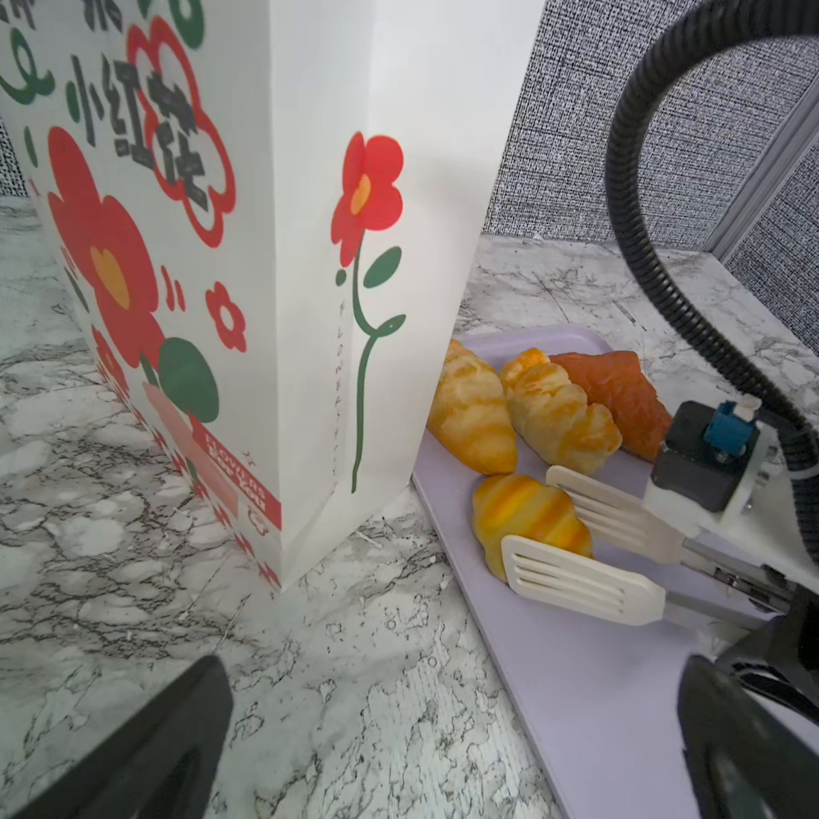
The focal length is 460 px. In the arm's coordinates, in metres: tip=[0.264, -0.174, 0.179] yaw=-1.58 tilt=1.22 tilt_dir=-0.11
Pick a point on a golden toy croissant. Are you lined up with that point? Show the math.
Golden toy croissant: pixel (522, 507)
Spot straight below the gripper: (349, 791)
Error right in the picture ≈ 0.083 m
Error up in the picture ≈ 0.127 m
Picture right, in the arm's axes = (cos(yaw), sin(yaw)) = (cos(-1.58), sin(-1.58)) = (-0.009, -1.000)
Picture up, in the arm's axes = (-sin(yaw), cos(yaw)) = (1.000, -0.009)
Move = error right × picture right + error up × picture up = 0.083 × (-0.009, -1.000) + 0.127 × (1.000, -0.009) = (0.126, -0.084) m
Goal = tip + move = (0.264, -0.174) + (0.126, -0.084) = (0.390, -0.258) m
Length of the move = √(0.126² + (-0.084)²) = 0.151 m
Lined up (within 0.02 m)? 0.151 ≥ 0.02, so no
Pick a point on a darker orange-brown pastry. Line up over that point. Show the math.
Darker orange-brown pastry: pixel (609, 377)
Spot straight below the gripper: (349, 791)
Error right in the picture ≈ 0.183 m
Error up in the picture ≈ 0.268 m
Picture right, in the arm's axes = (cos(yaw), sin(yaw)) = (cos(-1.58), sin(-1.58)) = (-0.009, -1.000)
Picture up, in the arm's axes = (-sin(yaw), cos(yaw)) = (1.000, -0.009)
Move = error right × picture right + error up × picture up = 0.183 × (-0.009, -1.000) + 0.268 × (1.000, -0.009) = (0.266, -0.185) m
Goal = tip + move = (0.264, -0.174) + (0.266, -0.185) = (0.530, -0.359) m
Length of the move = √(0.266² + (-0.185)²) = 0.324 m
Already lined up (within 0.02 m)? 0.324 ≥ 0.02, so no
